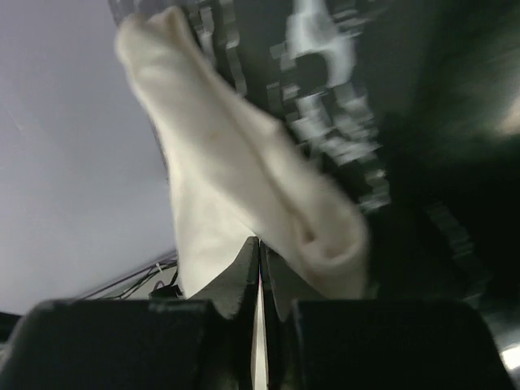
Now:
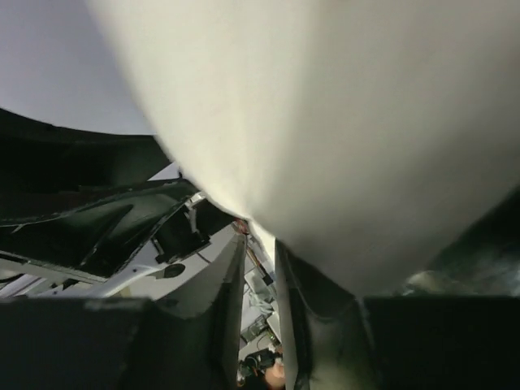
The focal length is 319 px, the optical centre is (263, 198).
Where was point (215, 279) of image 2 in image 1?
on the gripper
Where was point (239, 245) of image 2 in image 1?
on the gripper
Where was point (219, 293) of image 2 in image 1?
on the gripper
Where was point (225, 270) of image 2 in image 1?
on the gripper
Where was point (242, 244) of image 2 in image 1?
on the gripper
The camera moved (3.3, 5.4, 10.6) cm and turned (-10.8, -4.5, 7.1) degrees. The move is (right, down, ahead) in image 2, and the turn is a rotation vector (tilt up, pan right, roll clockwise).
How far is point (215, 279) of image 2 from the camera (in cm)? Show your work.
Match in image 1: it moves with the camera, so can't triangulate
Depth by eye ≈ 9.1 cm
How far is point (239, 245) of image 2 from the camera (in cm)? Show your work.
Match in image 1: it moves with the camera, so can't triangulate
Depth by eye ≈ 12.3 cm
